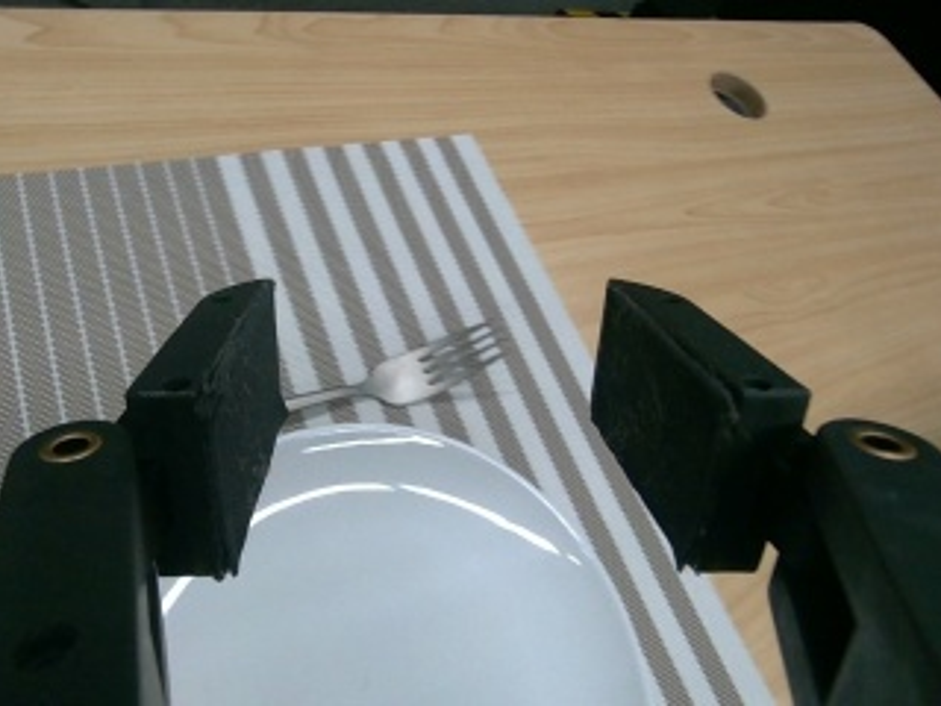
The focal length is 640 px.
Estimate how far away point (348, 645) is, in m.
0.23
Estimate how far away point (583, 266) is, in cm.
35.4
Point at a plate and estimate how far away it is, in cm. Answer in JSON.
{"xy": [398, 586], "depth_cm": 24.6}
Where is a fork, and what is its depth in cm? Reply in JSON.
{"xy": [413, 380], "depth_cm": 28.6}
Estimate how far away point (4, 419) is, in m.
0.24
